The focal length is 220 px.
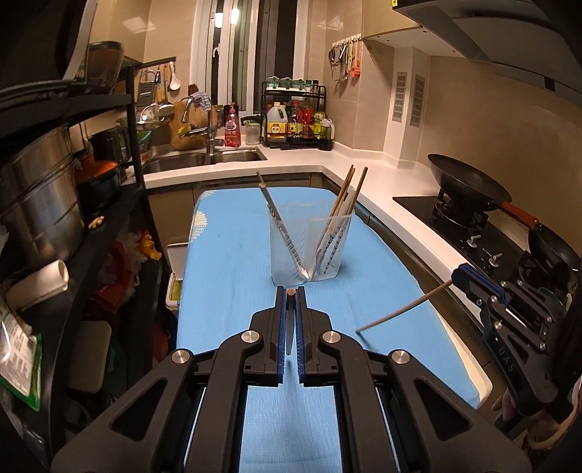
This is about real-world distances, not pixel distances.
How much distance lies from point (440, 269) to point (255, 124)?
4.164 feet

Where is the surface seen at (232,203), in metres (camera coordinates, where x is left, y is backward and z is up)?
(0.194, -0.716, 0.109)

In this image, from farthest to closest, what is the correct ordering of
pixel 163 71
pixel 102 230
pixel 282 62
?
pixel 282 62, pixel 163 71, pixel 102 230

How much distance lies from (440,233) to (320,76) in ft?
4.30

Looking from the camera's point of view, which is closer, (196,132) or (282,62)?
(196,132)

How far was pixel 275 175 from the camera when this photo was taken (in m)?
0.96

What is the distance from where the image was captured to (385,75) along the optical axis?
89.6cm

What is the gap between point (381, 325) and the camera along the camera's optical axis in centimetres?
36.4

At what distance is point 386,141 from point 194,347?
50.88 inches

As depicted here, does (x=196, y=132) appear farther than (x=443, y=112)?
Yes

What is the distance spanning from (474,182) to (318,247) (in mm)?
742

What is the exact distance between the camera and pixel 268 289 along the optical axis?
17.04 inches

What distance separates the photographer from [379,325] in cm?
36.3

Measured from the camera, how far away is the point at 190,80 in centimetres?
104.6

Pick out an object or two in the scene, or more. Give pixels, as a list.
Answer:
- clear holder [309, 247]

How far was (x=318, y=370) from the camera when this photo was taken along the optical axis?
63mm

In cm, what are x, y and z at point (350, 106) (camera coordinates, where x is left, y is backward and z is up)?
(-32.1, -103.5, 70.3)

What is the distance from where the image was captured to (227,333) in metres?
0.34
